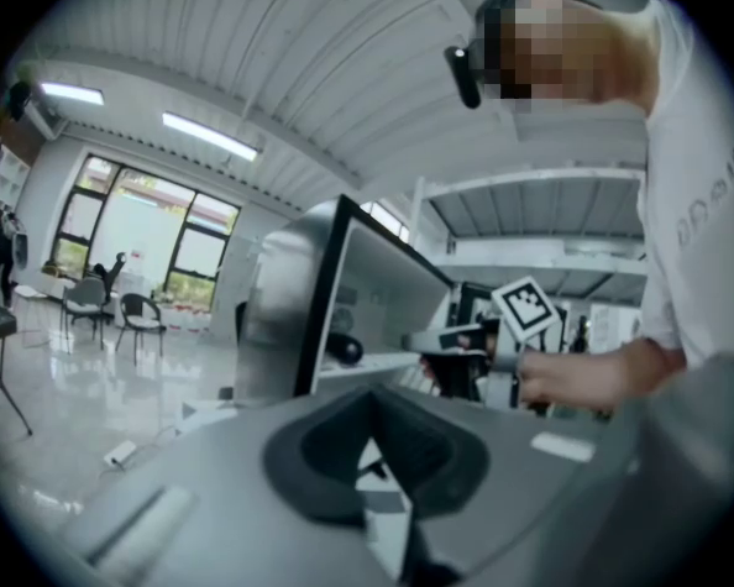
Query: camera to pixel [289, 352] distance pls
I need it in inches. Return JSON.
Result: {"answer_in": 8.2}
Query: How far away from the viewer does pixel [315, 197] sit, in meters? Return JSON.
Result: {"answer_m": 3.052}
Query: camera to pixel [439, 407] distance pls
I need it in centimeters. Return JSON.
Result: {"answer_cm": 7.5}
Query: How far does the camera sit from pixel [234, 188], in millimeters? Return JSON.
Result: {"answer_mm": 2676}
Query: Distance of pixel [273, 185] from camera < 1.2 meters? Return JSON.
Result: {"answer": false}
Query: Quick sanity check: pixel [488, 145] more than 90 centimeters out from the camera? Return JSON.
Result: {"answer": true}
